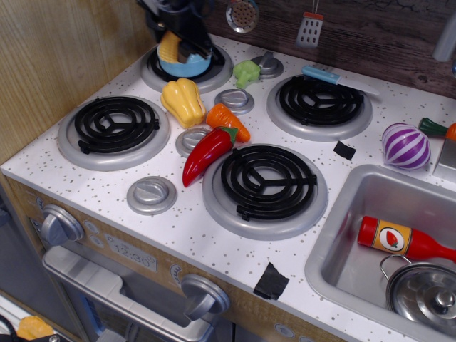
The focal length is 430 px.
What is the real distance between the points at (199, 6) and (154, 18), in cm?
5.4
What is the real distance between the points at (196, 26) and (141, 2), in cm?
7.1
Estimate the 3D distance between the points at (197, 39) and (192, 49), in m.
0.018
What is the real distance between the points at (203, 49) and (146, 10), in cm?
8.4
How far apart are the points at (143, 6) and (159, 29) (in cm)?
3.2
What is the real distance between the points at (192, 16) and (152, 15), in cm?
4.8
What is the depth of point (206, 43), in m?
0.459
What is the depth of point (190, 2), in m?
0.396
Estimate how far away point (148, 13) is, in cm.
47.1
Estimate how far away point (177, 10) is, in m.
0.409
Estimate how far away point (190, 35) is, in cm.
45.8
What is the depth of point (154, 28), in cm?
48.3
